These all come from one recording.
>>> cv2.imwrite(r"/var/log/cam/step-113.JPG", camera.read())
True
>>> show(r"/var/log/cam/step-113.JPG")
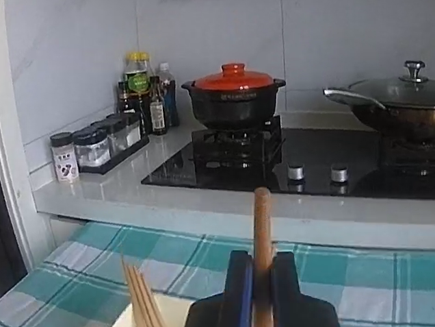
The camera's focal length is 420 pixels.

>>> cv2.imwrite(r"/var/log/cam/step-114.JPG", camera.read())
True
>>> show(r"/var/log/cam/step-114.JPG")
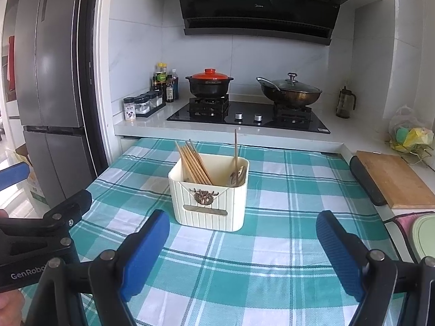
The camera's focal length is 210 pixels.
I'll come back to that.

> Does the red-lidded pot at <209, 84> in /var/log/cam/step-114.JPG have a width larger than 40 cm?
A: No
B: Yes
A
